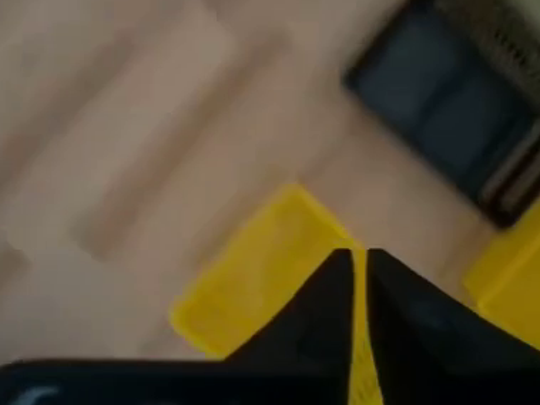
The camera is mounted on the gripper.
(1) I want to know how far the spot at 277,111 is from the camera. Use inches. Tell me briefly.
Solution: Roughly 12 in from the viewpoint.
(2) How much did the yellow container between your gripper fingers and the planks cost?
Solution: can't tell from the photo
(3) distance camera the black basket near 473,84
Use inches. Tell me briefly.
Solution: About 12 in from the camera.
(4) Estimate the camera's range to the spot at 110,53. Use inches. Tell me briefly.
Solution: Roughly 12 in.
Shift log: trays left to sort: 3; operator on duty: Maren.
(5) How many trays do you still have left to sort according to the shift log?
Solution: You have 3 trays left to sort.
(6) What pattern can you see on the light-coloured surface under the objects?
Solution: wood-like planks in varying tones
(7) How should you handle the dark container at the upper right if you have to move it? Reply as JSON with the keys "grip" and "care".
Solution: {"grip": "hold it firmly by its rim", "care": "keep it level so anything inside doesn't spill"}
